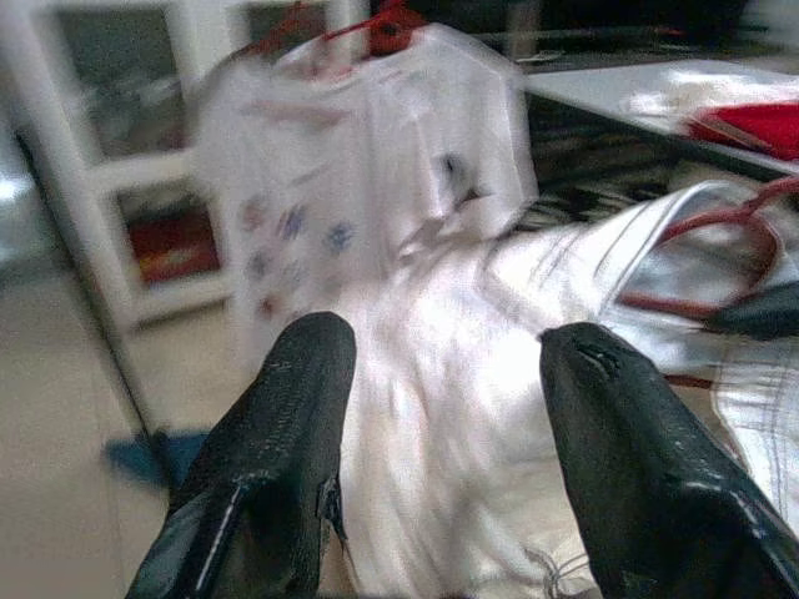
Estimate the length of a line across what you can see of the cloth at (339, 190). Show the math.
Actual size ≈ 49.3 cm
Edges: (221, 219), (527, 146)
Apparent size = √((527 − 221)² + (219 − 146)²) = 315 px
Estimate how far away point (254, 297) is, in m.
0.899
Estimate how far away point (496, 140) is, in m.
0.717
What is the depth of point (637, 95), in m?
0.866
